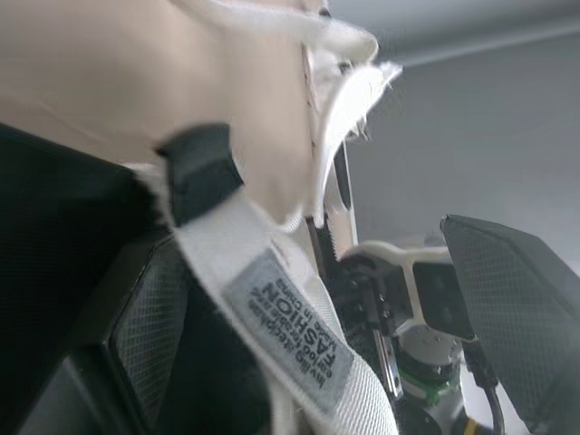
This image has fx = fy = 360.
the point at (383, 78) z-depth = 162 millimetres
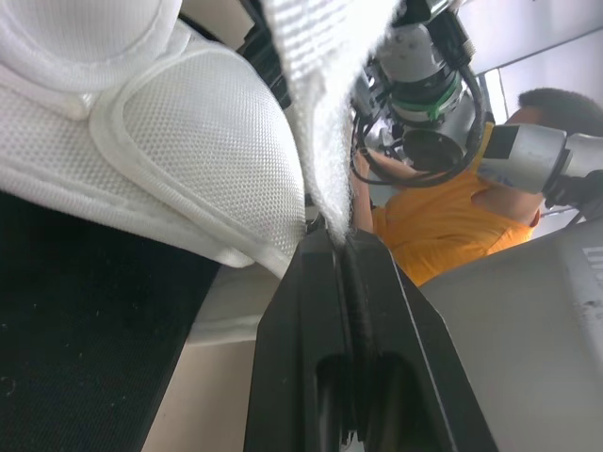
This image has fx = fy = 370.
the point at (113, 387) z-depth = 111 millimetres
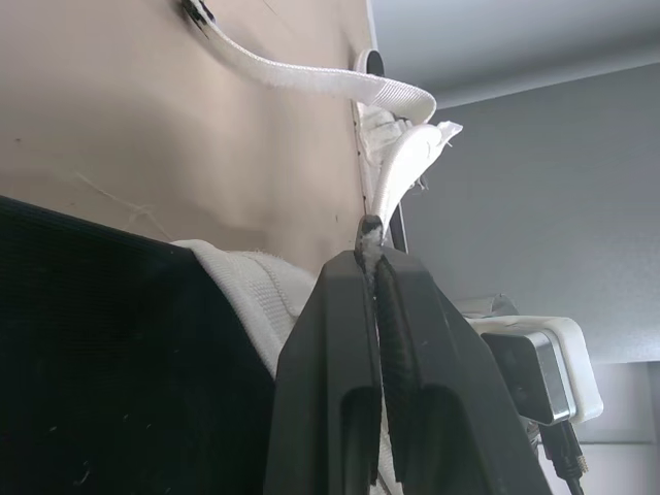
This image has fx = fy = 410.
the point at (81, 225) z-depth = 78 millimetres
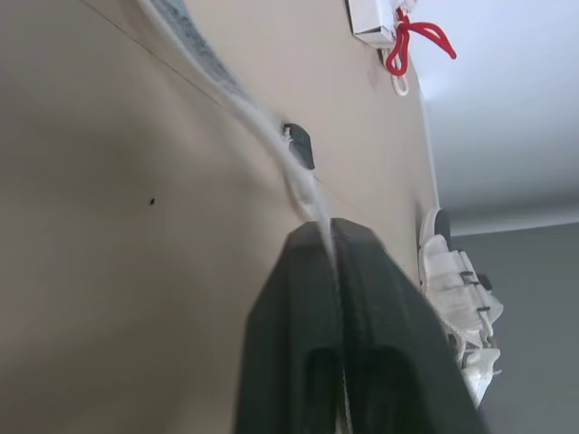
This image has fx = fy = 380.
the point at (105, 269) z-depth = 86 millimetres
